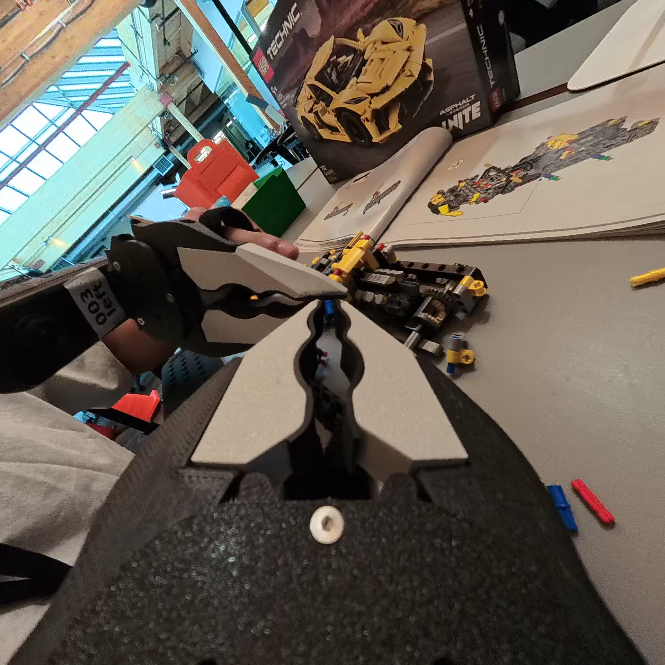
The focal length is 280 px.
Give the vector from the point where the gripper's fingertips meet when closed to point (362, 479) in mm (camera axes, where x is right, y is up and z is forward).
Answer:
(20, -108, 24)

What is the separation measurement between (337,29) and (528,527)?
1.783 ft

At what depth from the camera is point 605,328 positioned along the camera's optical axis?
145mm

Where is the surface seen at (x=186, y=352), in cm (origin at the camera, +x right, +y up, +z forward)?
(-26.0, -3.5, 49.6)

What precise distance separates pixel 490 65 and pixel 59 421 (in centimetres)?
59.0

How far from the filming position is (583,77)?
283mm

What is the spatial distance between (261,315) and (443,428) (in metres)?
0.124

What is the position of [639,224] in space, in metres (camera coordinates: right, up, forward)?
(0.174, 0.061, 0.158)

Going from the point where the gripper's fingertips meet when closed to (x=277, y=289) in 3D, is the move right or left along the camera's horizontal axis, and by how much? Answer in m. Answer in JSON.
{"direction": "left", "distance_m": 0.029}

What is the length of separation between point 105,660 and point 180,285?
0.572 ft

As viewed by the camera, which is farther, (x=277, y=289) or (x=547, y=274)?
(x=547, y=274)

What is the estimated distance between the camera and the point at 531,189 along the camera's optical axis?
0.236 metres

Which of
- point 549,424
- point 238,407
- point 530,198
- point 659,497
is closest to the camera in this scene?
point 238,407

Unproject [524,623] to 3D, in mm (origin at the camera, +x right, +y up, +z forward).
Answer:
(27, -41, 39)

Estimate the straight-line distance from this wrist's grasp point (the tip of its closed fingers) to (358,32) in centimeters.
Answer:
42.1

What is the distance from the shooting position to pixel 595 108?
0.245 m

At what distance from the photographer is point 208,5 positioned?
4204 millimetres

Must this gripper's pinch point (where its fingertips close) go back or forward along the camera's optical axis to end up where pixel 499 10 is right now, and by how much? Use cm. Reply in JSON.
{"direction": "forward", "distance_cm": 15.1}

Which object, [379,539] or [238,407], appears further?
[238,407]

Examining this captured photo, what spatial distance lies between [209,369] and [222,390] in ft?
1.113

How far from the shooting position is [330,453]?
0.202 m

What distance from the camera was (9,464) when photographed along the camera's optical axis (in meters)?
0.208

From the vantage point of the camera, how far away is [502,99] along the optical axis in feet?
1.120

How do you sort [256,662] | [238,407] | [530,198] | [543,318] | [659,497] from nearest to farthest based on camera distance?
[256,662], [238,407], [659,497], [543,318], [530,198]

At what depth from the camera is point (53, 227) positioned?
4941mm

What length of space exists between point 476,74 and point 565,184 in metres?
0.202

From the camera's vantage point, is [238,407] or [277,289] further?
[277,289]
